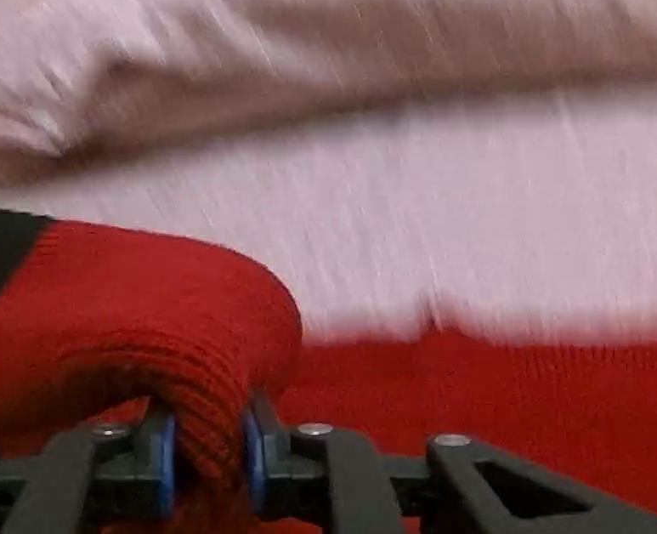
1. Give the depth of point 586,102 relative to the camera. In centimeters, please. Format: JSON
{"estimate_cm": 56.7}
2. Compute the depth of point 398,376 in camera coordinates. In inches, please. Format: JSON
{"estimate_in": 11.3}
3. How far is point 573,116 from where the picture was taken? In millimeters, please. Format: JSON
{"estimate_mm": 540}
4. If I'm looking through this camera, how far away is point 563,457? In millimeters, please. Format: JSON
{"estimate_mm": 221}
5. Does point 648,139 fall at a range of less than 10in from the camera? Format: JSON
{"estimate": false}
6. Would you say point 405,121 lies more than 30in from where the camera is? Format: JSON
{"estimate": false}
